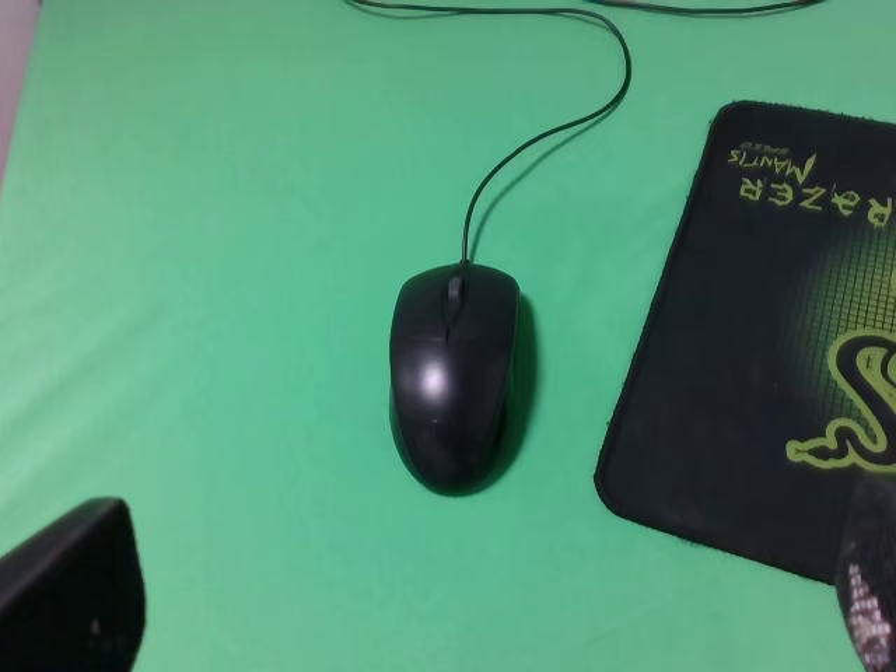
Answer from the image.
**Question:** aim check on the mouse @ (454, 377), tolerance 1.6in
Write 1 for yes and 0 for no.
**Answer:** 0

